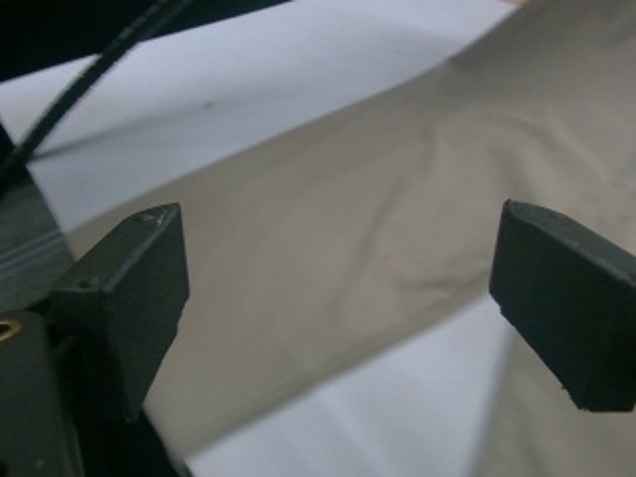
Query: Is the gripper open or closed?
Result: It is open.
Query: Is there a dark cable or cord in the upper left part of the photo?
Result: Yes, a dark cord runs diagonally through the upper left.
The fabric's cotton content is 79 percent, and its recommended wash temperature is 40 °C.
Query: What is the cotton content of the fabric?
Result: The fabric's cotton content is 79 percent.
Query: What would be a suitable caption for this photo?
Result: A wrist camera's view of a robot gripper above beige cloth lying on a white surface.
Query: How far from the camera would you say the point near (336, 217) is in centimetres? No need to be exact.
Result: 24 cm
